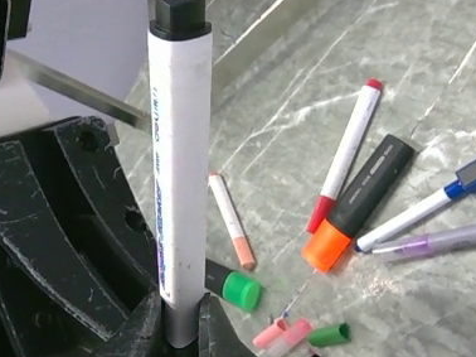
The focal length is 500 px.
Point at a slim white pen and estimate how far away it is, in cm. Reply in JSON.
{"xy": [180, 35], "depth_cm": 9.5}
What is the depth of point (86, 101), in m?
0.52
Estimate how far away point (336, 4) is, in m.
0.43
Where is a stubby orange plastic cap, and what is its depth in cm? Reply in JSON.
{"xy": [329, 241], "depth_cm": 35.6}
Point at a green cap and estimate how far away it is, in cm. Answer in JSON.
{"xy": [242, 292], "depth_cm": 42.0}
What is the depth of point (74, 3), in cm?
69.2
